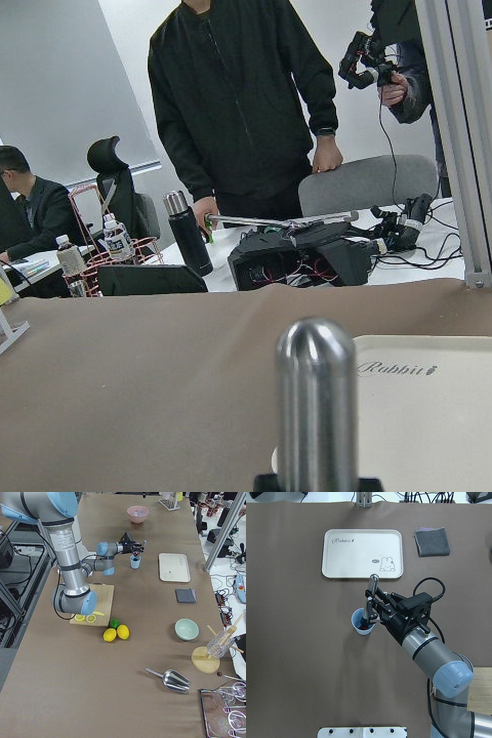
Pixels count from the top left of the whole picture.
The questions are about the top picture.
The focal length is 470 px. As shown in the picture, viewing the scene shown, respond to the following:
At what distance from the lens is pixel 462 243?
578 mm

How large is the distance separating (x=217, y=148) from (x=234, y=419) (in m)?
1.122

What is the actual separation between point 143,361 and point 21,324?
45.9 cm

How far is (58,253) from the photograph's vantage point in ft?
4.263

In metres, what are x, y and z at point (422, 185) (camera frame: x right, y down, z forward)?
(0.495, -0.171, 1.297)

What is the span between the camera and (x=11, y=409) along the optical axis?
0.724 metres

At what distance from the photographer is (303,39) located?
1.424 m

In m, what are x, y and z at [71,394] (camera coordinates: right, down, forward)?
(-0.254, 0.216, 0.708)

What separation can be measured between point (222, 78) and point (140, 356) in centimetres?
98.6

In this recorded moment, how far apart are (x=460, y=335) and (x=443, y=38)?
0.325m

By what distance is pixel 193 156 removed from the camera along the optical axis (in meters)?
1.558

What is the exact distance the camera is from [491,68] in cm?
48.7

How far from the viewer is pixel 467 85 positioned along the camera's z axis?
1.638 ft

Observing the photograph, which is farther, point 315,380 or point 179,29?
point 179,29

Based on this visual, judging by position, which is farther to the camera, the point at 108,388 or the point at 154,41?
the point at 154,41

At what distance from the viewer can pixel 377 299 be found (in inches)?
25.89

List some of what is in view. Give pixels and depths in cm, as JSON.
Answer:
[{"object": "masher", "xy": [317, 394], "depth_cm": 10.6}]

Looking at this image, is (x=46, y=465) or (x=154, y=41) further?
(x=154, y=41)
